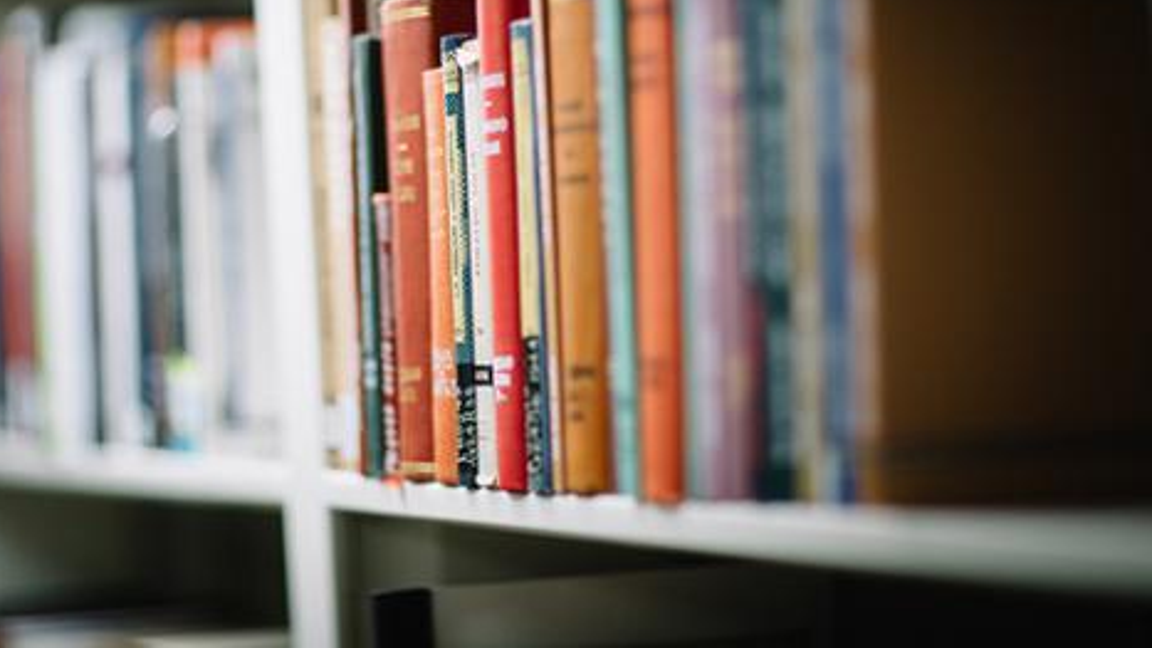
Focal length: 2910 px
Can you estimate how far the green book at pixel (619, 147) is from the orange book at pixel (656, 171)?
26 mm.
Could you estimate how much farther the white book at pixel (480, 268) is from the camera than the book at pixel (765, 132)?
175 mm.
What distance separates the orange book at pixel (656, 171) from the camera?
1132 mm.
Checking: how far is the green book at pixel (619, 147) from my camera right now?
1152 mm.
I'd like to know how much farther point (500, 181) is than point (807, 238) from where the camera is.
169 mm.
